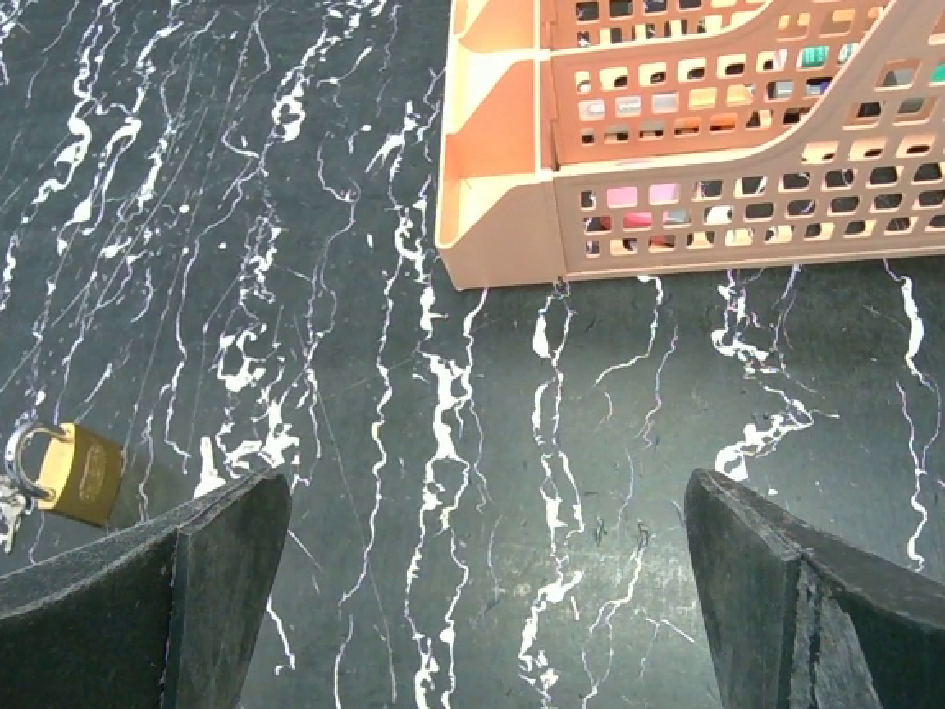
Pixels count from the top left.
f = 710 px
Find the true width of the brass padlock located at (71,491). Tell me briefly.
Answer:
Looks like 0.047 metres.
